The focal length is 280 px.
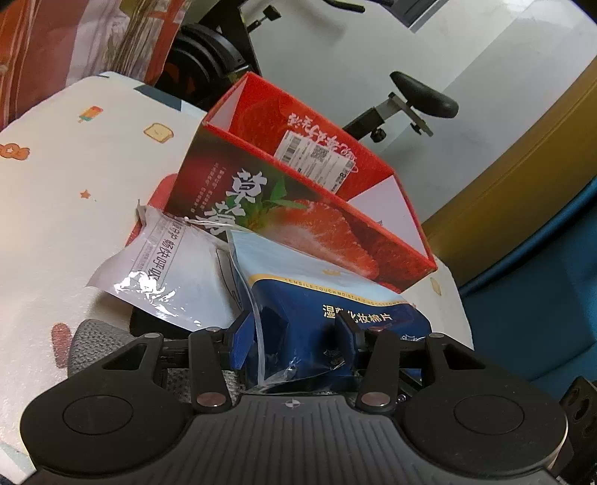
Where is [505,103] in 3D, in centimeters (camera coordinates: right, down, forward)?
(69.1, -48.2, 61.6)

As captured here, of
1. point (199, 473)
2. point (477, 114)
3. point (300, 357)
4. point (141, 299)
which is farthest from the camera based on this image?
point (477, 114)

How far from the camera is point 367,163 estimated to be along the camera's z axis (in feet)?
1.52

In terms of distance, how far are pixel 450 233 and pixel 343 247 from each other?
592 millimetres

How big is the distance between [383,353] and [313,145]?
0.41 metres

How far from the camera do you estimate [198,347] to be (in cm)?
8.6

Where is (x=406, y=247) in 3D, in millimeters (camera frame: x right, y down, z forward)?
(125, -5, 292)

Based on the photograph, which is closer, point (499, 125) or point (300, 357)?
point (300, 357)

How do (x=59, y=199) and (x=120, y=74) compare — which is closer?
(x=59, y=199)

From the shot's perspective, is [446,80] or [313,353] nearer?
[313,353]

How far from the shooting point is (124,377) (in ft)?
0.20

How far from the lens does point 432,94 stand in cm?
68.1

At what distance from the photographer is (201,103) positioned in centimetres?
76.5

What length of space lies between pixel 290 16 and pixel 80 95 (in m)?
0.87

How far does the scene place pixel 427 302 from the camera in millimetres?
544

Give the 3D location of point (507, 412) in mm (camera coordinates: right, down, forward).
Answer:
(51, 38, 43)

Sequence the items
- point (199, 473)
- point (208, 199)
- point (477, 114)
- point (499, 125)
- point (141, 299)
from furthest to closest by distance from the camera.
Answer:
point (477, 114), point (499, 125), point (208, 199), point (141, 299), point (199, 473)

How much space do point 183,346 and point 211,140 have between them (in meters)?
0.17

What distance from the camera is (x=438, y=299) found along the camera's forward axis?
587 millimetres

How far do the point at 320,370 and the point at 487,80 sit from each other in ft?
3.83

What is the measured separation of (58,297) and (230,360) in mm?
188

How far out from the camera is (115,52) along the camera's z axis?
1.155 feet

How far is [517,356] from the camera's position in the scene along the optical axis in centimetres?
47.5
